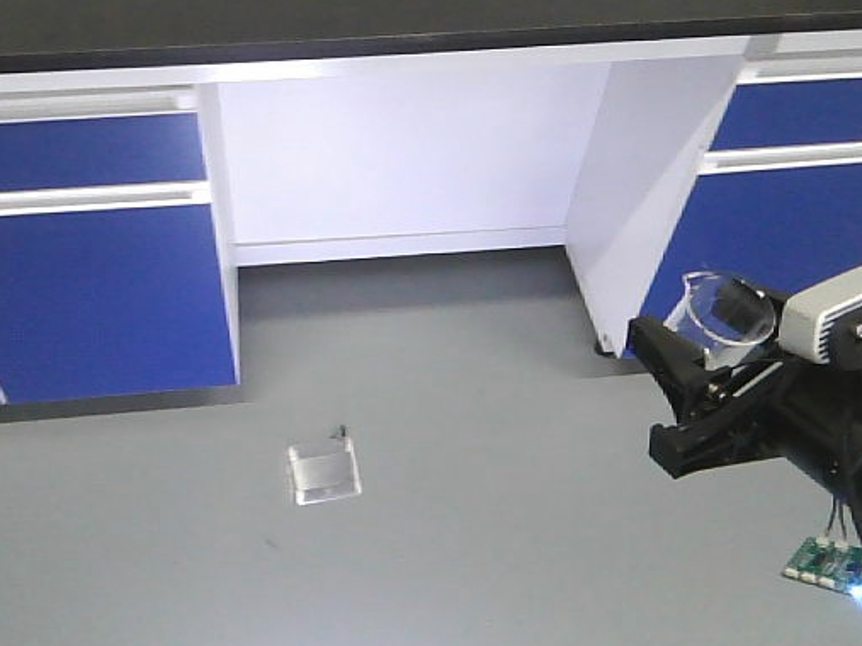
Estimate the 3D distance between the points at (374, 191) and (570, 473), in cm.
64.3
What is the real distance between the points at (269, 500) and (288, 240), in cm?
54.6
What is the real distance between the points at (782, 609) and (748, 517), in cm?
15.4
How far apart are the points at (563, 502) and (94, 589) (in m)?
0.792
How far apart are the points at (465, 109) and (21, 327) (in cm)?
84.0
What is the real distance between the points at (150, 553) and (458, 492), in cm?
52.6
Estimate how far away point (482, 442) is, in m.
1.508
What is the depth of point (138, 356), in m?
1.380
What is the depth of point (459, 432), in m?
1.529
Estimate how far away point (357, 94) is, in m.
1.445
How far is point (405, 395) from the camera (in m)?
1.582
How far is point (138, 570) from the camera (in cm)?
136.6
